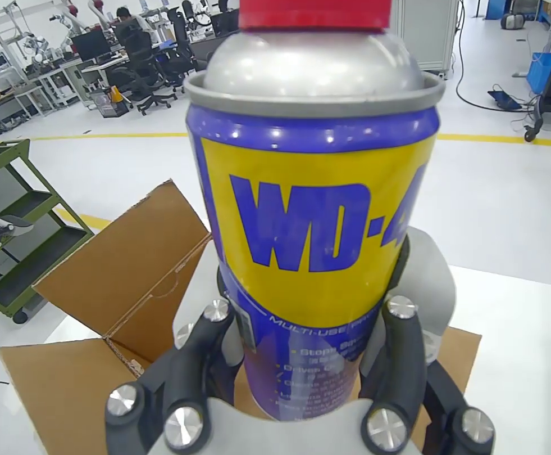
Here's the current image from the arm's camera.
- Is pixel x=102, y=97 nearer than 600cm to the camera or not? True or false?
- True
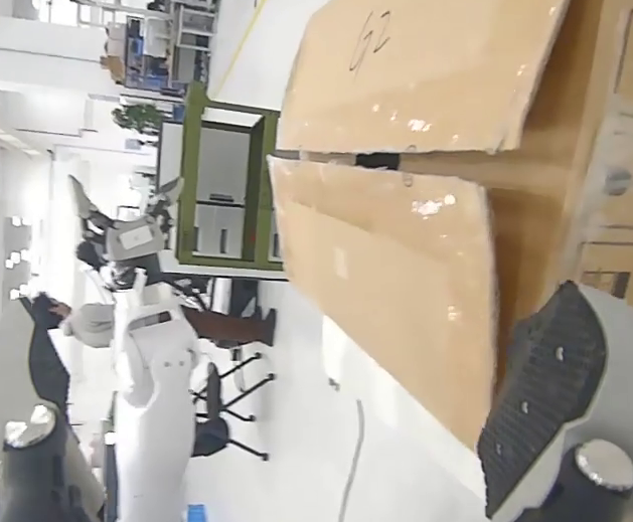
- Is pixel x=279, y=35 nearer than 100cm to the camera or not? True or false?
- False
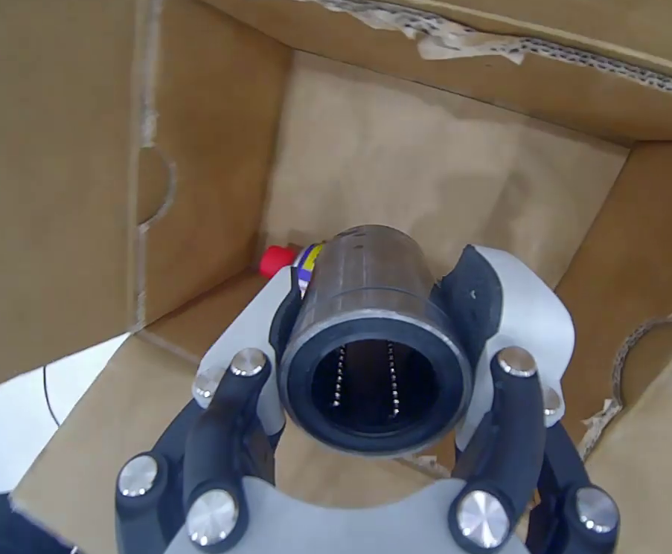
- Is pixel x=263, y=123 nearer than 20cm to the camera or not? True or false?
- False
